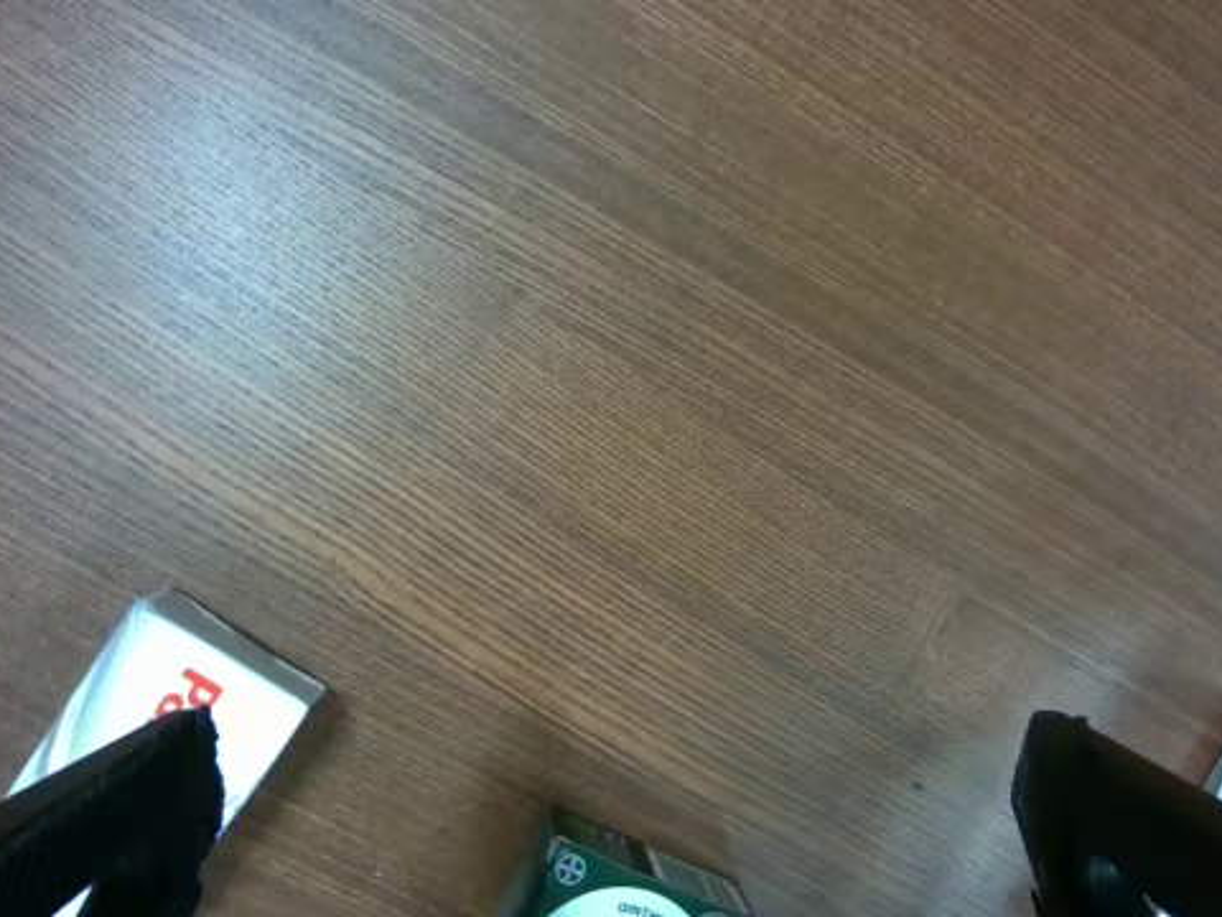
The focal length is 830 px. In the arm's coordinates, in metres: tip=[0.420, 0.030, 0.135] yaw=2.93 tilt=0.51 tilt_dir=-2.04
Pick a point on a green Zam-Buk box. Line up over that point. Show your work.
Green Zam-Buk box: pixel (589, 877)
Where the gripper would land: (548, 593)
Offset right in the image: about 0.010 m
Offset up in the image: about -0.069 m
Image right, in the arm's axes = (cos(yaw), sin(yaw)) = (cos(2.93), sin(2.93)) = (-0.978, 0.210)
Image up, in the arm's axes = (-sin(yaw), cos(yaw)) = (-0.210, -0.978)
Move = offset right * image right + offset up * image up = 0.010 * (-0.978, 0.210) + (-0.069) * (-0.210, -0.978) = (0.005, 0.070) m
New position = tip + move = (0.420, 0.030) + (0.005, 0.070) = (0.425, 0.100) m
Distance to move = sqrt(0.005^2 + 0.070^2) = 0.070 m
Lined up already (within 0.02 m)? 0.070 >= 0.02, so no
